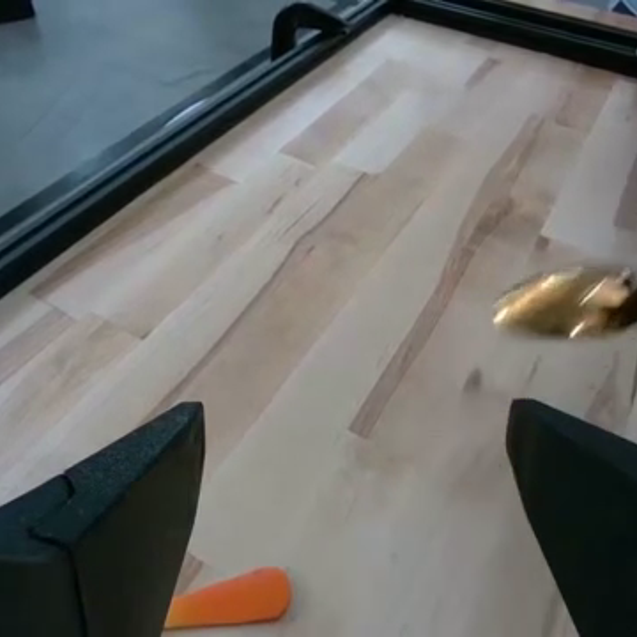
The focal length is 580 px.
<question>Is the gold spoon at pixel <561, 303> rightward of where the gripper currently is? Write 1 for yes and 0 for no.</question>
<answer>1</answer>
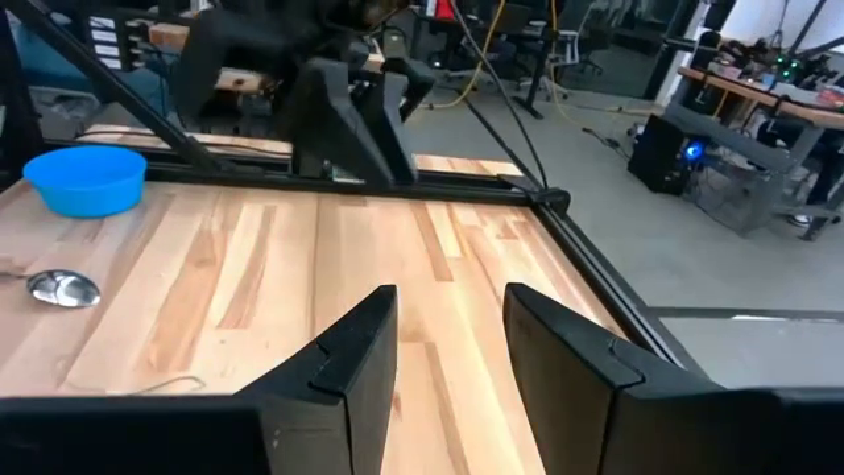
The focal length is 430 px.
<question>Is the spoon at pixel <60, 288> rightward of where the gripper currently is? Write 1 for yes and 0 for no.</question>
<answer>0</answer>
